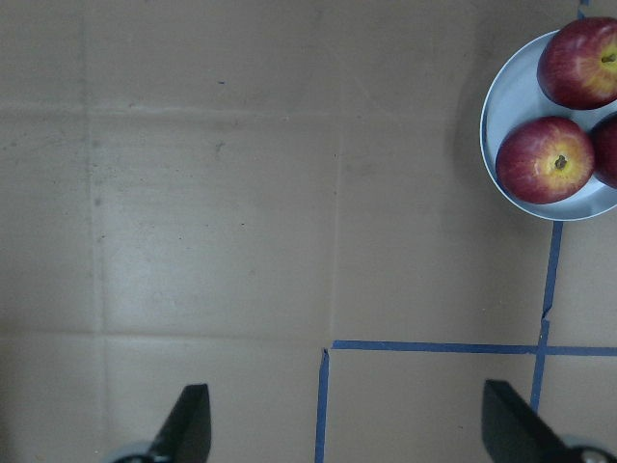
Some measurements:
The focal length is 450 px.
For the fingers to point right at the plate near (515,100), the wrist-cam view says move up.
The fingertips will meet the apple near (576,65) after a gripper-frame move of 21.3 cm right, 17.9 cm up and 23.2 cm forward.
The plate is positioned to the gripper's right.
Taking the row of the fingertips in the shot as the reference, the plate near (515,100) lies above it.
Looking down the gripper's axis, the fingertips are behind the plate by 29.7 cm.
